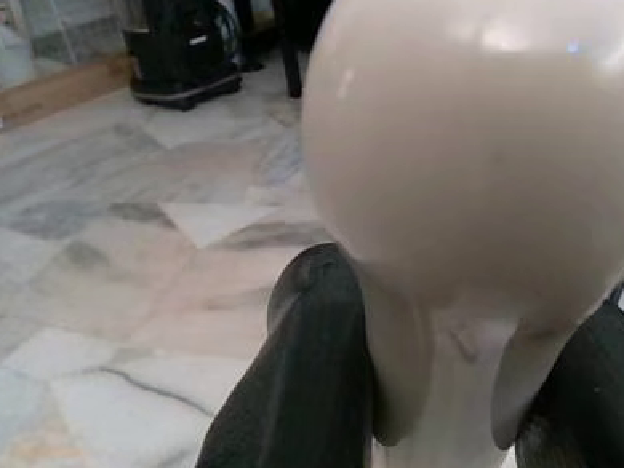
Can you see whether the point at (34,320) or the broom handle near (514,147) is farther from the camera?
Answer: The point at (34,320)
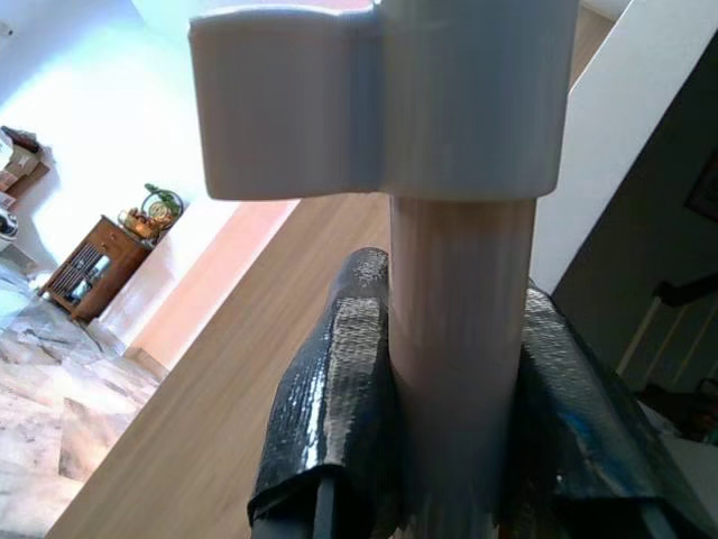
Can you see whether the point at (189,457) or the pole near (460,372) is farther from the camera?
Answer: The point at (189,457)
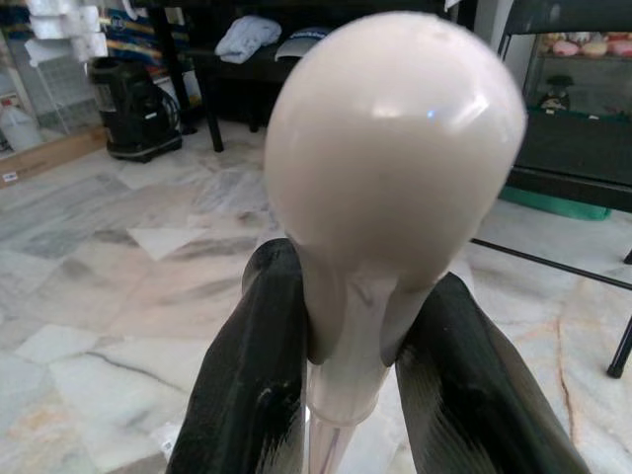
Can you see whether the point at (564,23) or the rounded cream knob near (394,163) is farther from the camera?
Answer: The point at (564,23)
